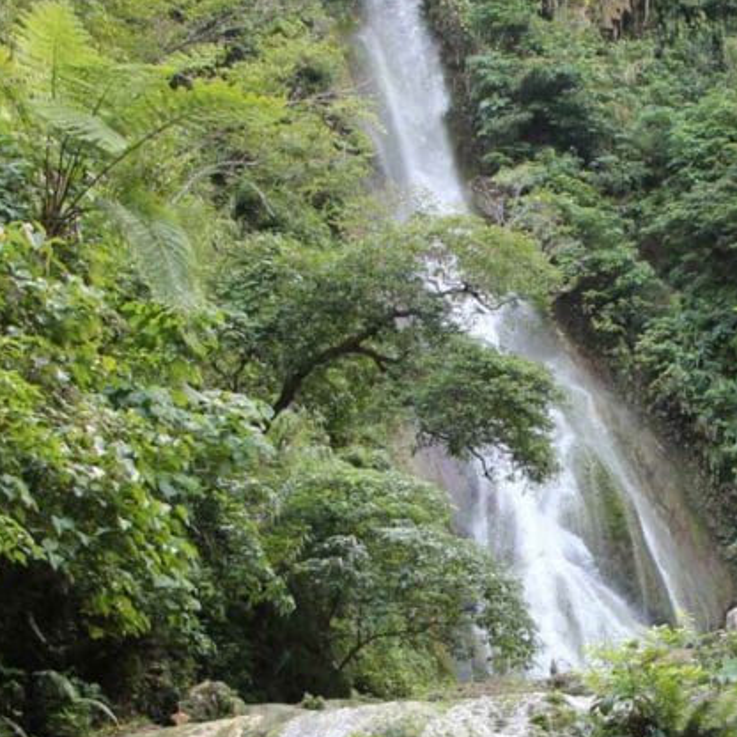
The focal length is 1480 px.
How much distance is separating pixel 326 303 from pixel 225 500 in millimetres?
3500

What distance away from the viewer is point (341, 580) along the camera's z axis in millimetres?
13520

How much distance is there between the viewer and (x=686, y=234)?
27.4 meters

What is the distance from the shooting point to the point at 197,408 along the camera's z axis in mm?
11182

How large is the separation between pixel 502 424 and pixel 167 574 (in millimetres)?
5928

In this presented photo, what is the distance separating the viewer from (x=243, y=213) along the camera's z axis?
21696mm

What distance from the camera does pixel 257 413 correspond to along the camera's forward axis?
38.1 ft

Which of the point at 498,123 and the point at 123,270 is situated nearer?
the point at 123,270

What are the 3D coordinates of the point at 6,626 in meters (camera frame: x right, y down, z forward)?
(-2.70, 1.95, 11.47)

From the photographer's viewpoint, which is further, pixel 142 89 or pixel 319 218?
pixel 319 218

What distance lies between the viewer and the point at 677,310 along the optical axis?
86.7 feet

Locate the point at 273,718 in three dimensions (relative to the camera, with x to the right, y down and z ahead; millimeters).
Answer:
(-731, 2716, 11536)

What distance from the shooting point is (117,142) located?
38.2ft

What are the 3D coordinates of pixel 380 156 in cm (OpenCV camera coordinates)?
(25, -386, 2779)

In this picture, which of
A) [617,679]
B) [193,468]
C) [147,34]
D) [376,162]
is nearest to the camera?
[617,679]

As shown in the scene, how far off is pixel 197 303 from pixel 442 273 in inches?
166

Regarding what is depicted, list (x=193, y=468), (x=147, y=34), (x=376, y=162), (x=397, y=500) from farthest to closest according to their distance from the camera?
(x=376, y=162) → (x=147, y=34) → (x=397, y=500) → (x=193, y=468)

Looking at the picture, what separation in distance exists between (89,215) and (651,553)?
12.2 meters

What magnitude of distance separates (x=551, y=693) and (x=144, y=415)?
14.2 ft

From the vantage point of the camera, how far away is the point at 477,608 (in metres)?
14.6

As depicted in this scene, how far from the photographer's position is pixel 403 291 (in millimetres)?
15296

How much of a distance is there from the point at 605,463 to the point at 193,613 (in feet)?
38.2

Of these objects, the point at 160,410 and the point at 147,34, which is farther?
the point at 147,34
